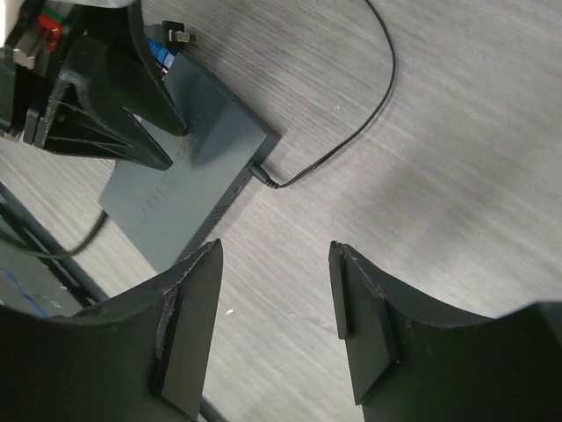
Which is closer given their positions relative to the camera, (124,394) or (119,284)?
(124,394)

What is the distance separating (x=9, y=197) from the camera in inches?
16.66

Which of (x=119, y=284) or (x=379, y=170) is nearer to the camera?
(x=379, y=170)

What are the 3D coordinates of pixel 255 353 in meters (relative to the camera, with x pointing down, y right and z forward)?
(0.126, -0.023, 0.301)

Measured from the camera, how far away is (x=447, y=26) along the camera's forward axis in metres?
0.209

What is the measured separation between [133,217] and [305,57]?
19.7 centimetres

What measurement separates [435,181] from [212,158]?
15.9 centimetres

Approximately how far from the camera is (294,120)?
257 mm

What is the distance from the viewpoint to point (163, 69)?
27.7 cm

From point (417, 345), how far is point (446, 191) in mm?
187

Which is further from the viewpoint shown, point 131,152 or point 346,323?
point 131,152

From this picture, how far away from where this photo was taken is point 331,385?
27.6 cm

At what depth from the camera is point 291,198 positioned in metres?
0.266

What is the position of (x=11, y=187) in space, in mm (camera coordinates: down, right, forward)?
(-28, -327, 411)

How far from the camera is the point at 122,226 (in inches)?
12.21

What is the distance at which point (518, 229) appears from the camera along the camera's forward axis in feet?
0.686

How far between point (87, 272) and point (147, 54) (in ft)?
0.897

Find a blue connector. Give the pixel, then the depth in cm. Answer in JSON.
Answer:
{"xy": [162, 54], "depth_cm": 27.7}
